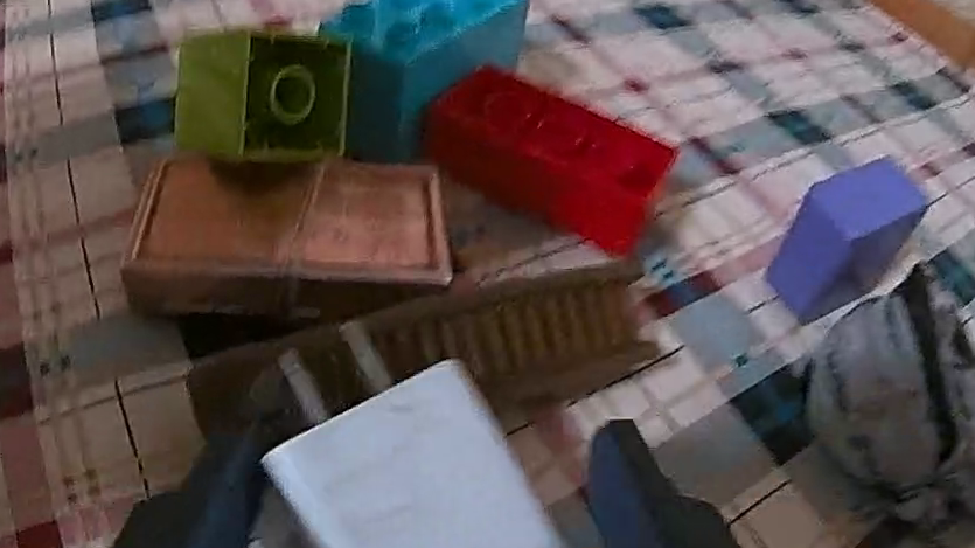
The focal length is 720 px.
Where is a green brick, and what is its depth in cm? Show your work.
Position in the image: (263, 99)
Opposite edges: (258, 163), (266, 30)
Size in pixels = √((266 − 258)² + (163 − 30)²) = 133 px
Real size ≈ 3.2 cm
Distance from the camera = focal length × real size ÷ size in pixels = 720 × 3.2 ÷ 133 = 17.3 cm
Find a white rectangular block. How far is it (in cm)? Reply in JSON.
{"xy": [426, 532], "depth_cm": 10.5}
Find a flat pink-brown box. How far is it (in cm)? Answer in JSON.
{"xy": [298, 240], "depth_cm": 15.9}
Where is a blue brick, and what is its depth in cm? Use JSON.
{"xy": [432, 41], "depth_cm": 18.6}
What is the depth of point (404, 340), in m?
0.132
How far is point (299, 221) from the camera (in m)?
0.164
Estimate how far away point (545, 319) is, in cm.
14.6
